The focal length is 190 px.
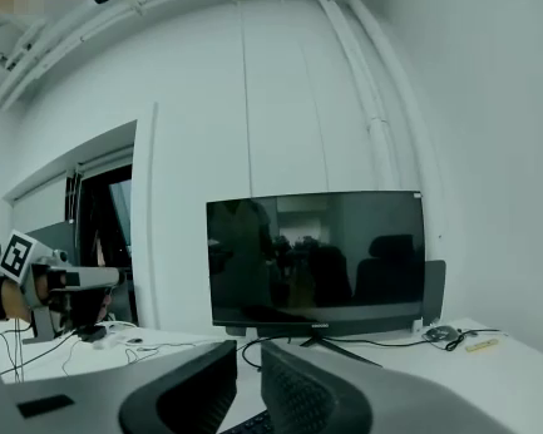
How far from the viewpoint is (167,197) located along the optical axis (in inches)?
30.58

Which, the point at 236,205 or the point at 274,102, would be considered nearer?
the point at 236,205

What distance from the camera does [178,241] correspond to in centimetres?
74.6

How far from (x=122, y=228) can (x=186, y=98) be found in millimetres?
925

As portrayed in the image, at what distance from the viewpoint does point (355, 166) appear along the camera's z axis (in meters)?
0.785

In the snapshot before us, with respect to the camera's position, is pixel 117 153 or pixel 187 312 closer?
pixel 187 312

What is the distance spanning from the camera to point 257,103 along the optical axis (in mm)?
836

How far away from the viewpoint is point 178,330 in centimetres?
68.6

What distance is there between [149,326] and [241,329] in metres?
0.483

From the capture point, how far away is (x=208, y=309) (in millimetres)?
701

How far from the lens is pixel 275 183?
0.776 m

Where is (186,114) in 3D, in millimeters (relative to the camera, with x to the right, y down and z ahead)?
(-400, -516, 838)

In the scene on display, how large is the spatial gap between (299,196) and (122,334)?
2.777 feet

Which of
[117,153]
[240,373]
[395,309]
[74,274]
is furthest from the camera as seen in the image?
[117,153]

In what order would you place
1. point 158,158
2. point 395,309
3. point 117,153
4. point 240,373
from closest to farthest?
point 240,373, point 395,309, point 158,158, point 117,153

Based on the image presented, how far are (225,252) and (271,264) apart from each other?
0.441 ft

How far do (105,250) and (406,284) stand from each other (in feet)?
5.669

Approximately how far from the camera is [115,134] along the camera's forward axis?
880 mm

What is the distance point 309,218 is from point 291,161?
0.368 m

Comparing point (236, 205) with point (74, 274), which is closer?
point (74, 274)

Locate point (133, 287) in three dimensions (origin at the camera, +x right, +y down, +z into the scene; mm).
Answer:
(-647, 318, 705)

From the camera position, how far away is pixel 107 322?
1.675 feet

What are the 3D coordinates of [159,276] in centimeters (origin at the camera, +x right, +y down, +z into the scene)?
(-49.7, 25.6, 72.4)
